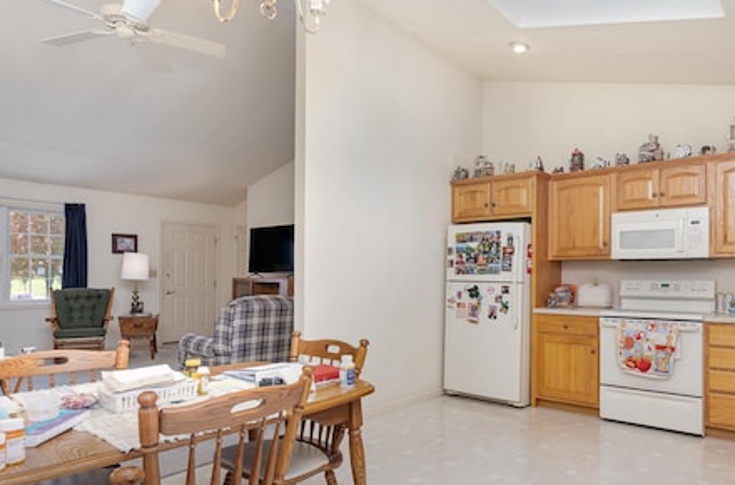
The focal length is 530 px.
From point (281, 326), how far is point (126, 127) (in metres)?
3.19

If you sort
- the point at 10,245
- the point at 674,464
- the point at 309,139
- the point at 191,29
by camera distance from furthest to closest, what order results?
1. the point at 10,245
2. the point at 191,29
3. the point at 309,139
4. the point at 674,464

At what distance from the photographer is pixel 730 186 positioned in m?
3.62

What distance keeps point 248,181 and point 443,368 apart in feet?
14.9

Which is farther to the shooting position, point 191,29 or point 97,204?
point 97,204

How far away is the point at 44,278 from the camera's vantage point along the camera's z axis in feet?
23.7

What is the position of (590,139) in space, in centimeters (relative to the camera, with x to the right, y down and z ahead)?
(206, -94, 470)

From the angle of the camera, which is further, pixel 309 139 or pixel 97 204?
pixel 97 204

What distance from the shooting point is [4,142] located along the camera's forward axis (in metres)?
5.90

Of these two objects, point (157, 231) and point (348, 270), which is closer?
point (348, 270)

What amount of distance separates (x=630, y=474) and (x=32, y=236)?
23.8ft

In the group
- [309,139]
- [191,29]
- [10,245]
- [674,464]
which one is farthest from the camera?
[10,245]

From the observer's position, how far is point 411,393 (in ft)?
14.6

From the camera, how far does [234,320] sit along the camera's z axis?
3.84 metres

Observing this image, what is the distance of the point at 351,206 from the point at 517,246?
1.44 m

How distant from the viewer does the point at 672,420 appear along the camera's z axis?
3481mm

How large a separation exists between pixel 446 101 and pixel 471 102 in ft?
1.43

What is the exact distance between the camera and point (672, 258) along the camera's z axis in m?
3.87

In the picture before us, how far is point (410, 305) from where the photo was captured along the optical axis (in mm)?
4504

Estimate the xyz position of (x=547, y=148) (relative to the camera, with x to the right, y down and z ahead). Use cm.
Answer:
(174, -91, 496)

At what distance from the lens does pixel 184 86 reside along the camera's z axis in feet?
17.9

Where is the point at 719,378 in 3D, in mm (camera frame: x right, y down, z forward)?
(2430, 940, 3359)

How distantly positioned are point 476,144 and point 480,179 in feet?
2.35
